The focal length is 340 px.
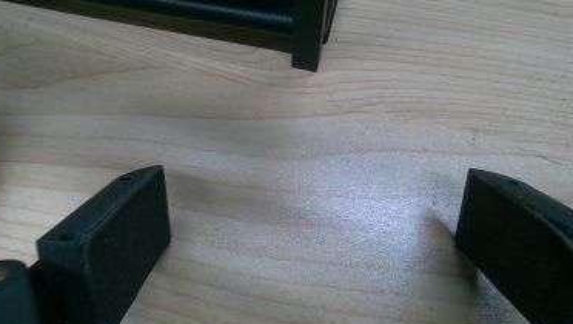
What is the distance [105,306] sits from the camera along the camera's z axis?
0.212 ft

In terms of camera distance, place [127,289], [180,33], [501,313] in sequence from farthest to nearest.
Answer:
[180,33]
[501,313]
[127,289]

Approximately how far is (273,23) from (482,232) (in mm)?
101

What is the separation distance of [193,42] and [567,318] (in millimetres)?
152

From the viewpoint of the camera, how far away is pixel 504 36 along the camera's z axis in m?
0.152

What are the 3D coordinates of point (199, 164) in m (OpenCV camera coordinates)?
(-0.034, 0.001, 0.130)

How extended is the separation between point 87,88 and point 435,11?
0.161 meters

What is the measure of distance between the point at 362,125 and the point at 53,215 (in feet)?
0.405

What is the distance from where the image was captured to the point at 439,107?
0.454 ft

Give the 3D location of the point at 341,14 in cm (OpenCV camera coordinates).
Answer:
(2.6, -6.9, 15.6)

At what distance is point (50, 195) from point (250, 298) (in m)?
0.085

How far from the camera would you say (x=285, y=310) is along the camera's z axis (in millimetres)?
113

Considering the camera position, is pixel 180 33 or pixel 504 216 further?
pixel 180 33

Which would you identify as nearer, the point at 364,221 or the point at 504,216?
the point at 504,216

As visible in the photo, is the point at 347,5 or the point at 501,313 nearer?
the point at 501,313

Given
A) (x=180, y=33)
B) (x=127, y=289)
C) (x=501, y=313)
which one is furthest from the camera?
(x=180, y=33)

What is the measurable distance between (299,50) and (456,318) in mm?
112

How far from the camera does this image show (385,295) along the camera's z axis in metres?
0.114

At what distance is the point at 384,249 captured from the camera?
0.391ft

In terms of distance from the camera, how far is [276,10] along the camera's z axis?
130 mm

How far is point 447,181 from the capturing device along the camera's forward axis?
5.02 inches

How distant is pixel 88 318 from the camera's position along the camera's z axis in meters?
0.062

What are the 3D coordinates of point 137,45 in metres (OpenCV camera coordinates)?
(-0.066, -0.052, 0.147)
